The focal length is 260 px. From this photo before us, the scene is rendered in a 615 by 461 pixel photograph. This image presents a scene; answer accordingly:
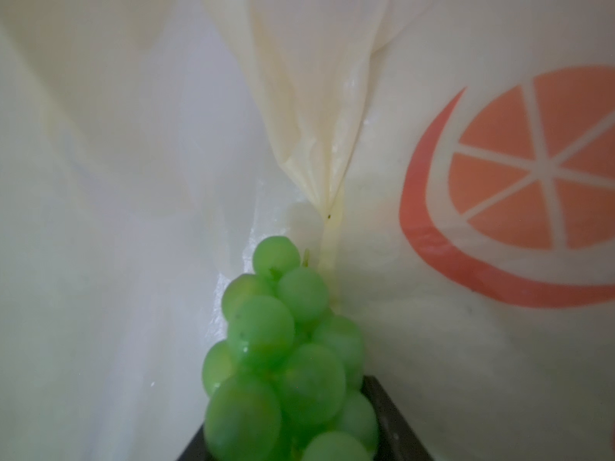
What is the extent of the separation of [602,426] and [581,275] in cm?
3.6

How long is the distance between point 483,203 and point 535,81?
32mm

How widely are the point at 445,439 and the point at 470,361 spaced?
0.091 ft

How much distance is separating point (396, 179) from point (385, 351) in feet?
0.198

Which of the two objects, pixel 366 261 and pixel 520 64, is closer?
pixel 520 64

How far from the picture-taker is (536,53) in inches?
2.92

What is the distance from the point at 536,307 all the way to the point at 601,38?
65mm

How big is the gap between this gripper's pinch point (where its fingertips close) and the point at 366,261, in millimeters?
51

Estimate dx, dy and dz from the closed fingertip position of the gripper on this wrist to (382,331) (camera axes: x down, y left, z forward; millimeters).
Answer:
(-18, -31, 7)

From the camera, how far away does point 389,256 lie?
97 mm

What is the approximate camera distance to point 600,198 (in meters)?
0.065

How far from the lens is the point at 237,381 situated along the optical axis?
2.58 inches

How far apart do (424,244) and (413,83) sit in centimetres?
5.2

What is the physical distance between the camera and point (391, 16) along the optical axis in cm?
9.6

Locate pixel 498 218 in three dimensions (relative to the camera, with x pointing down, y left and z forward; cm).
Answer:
(-0.3, -5.6, 7.7)

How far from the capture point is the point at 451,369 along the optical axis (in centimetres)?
8.4

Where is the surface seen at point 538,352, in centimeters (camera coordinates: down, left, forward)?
(3.2, -6.4, 7.2)

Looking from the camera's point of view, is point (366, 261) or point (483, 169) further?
point (366, 261)

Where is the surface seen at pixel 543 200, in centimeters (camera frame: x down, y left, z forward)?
(-0.7, -6.4, 7.1)

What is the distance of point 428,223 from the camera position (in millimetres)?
89

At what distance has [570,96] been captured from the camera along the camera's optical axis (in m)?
0.069

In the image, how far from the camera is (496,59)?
7.9cm

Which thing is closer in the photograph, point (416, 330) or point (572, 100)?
point (572, 100)
